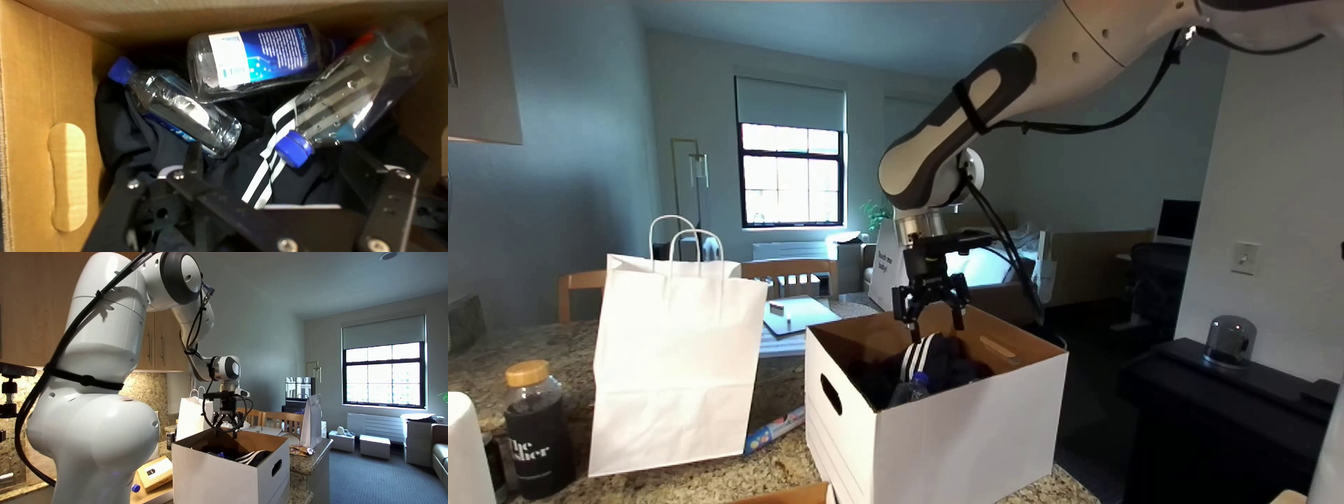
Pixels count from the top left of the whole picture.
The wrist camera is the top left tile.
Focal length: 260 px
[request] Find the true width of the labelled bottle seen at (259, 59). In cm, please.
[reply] I'd say 5.8 cm.
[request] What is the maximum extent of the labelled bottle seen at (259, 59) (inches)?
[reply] Probably 5.4 in.
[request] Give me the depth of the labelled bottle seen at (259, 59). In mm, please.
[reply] Roughly 243 mm from the viewpoint.
